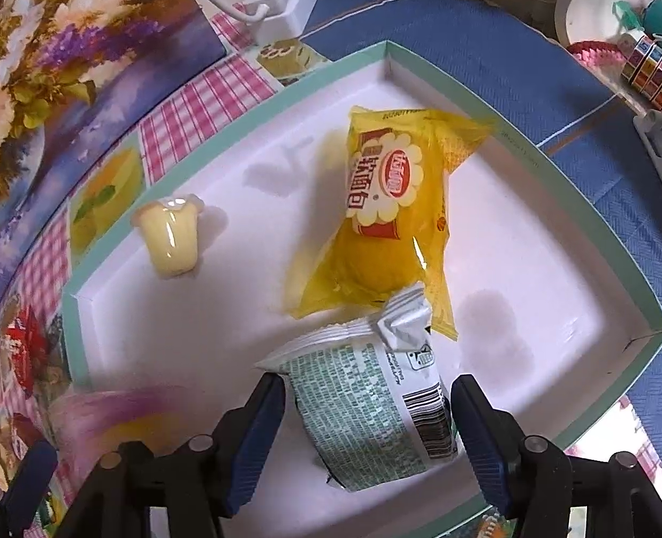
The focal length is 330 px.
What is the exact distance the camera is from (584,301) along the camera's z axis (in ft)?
0.408

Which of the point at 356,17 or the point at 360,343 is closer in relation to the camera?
the point at 360,343

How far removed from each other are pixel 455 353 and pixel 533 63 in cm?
22.7

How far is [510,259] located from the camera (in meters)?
0.142

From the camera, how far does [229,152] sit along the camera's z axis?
7.75 inches

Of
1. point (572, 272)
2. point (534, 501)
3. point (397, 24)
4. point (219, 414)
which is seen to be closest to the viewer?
point (534, 501)

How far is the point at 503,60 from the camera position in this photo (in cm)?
18.8

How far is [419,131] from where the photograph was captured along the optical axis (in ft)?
0.389

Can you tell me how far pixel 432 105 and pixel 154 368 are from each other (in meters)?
0.236

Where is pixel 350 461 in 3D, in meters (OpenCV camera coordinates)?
(0.005, 0.067, 0.101)

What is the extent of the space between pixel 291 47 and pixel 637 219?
30.0 cm

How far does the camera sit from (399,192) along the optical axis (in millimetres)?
115

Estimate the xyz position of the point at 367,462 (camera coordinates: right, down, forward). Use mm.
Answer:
(12, 67, 100)

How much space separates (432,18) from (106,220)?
1.106 ft

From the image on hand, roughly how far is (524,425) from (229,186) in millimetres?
213

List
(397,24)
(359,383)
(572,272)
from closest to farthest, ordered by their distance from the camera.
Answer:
(359,383) < (572,272) < (397,24)

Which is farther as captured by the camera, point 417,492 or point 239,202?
point 239,202

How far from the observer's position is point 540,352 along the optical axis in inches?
4.90

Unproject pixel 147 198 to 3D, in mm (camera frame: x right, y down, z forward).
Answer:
(-122, -48, 190)

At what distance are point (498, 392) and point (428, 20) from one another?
0.295 meters

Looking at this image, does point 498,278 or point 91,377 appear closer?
point 498,278

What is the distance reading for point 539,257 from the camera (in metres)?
0.138

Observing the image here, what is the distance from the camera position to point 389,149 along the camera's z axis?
0.122m
